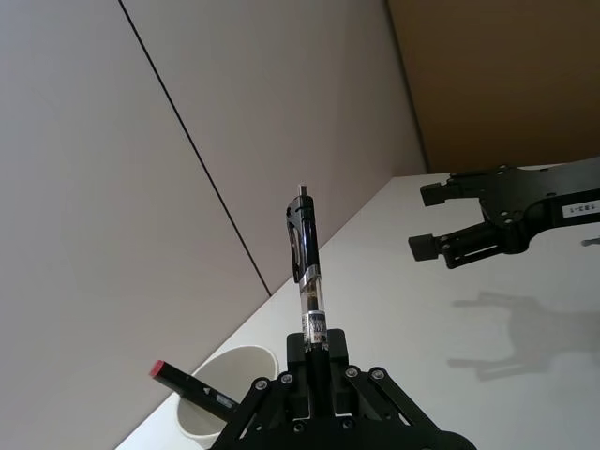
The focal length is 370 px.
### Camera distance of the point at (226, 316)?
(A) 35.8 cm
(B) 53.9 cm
B

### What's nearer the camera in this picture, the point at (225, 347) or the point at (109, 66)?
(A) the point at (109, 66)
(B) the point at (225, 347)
A

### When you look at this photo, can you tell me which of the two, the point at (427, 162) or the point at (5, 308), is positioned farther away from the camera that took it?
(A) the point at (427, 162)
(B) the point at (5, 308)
A

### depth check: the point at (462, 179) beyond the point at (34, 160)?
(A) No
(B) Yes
A

